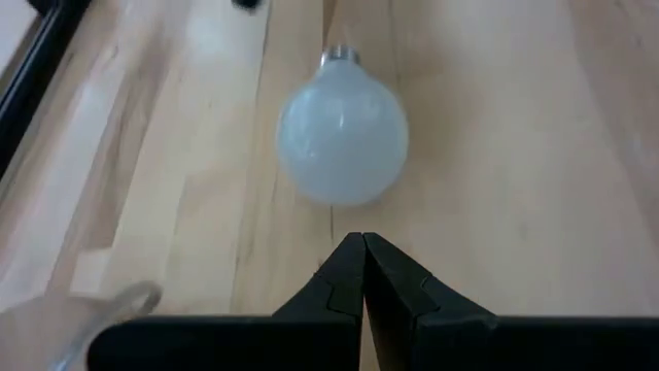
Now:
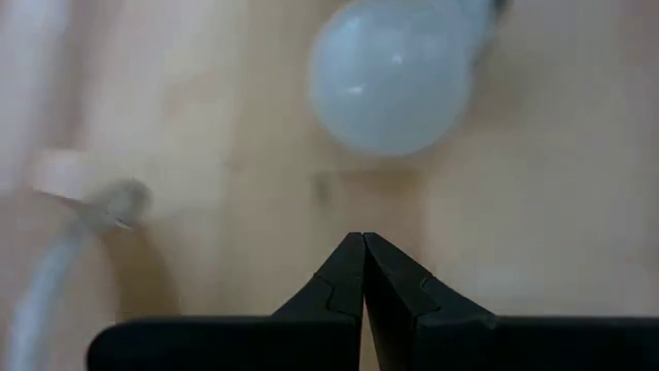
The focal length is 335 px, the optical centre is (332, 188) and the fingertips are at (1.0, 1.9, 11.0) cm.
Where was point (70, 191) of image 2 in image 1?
[101, 291]
